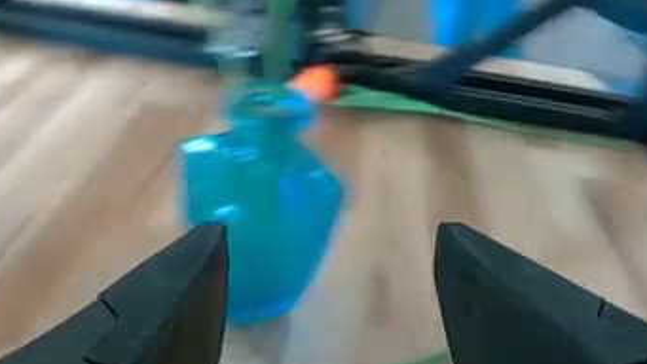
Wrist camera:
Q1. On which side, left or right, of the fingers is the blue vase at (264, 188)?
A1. left

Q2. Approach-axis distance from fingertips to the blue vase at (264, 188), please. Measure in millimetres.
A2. 177 millimetres

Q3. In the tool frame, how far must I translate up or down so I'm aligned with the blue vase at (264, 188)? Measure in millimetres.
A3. down: 65 millimetres

